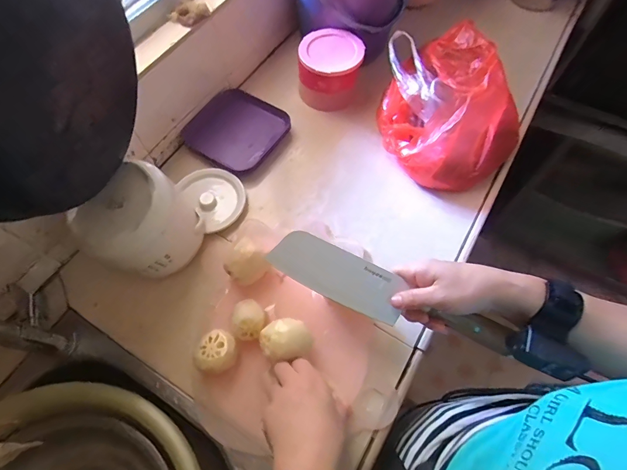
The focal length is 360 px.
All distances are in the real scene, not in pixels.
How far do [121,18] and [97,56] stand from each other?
6.4 centimetres

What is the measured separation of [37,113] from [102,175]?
0.296 ft

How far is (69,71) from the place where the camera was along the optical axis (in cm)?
30.9

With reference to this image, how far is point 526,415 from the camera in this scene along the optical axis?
1.003 ft

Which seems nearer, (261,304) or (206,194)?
(261,304)

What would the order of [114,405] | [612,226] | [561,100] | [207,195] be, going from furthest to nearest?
1. [612,226]
2. [561,100]
3. [207,195]
4. [114,405]

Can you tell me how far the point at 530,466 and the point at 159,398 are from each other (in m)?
0.40

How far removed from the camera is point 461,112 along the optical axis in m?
0.49

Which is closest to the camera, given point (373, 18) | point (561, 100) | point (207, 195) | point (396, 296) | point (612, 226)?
point (396, 296)

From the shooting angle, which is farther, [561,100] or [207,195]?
[561,100]

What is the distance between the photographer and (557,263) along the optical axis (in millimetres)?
1447

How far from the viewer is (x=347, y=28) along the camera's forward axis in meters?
0.60

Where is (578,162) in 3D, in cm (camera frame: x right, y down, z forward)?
(76.1, -20.9, 104.5)

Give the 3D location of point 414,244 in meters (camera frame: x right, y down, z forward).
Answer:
(0.163, 0.015, 0.582)

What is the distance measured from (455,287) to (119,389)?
0.41 m

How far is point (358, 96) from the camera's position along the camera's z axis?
2.206 feet

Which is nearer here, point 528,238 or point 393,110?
point 393,110

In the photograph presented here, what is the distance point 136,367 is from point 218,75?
1.661 feet

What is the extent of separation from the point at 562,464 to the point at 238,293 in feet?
1.18

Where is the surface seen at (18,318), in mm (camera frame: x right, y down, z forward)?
(-350, 100, 431)

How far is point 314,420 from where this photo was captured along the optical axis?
0.33 meters

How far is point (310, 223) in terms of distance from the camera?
0.55m

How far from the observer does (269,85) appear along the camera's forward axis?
0.73 meters
